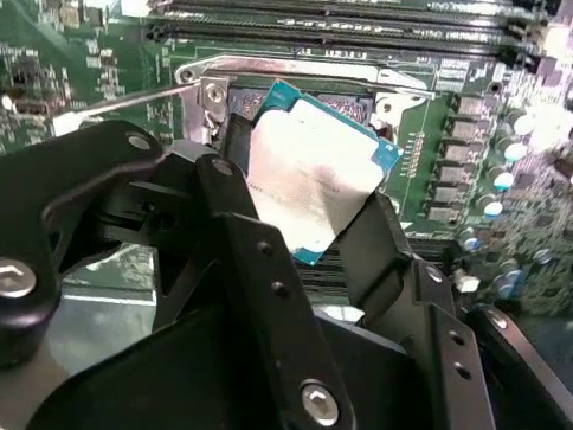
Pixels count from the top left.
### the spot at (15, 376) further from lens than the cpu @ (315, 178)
Nope.

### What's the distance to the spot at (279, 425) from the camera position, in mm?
58 millimeters or so.

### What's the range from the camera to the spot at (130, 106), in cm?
Roughly 19.7 centimeters from the viewpoint.

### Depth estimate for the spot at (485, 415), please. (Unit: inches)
Roughly 3.1 inches from the viewpoint.

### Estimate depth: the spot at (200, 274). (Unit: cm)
That's 9.0 centimeters.

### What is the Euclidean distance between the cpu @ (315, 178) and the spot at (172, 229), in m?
Roughly 0.056 meters in a straight line.

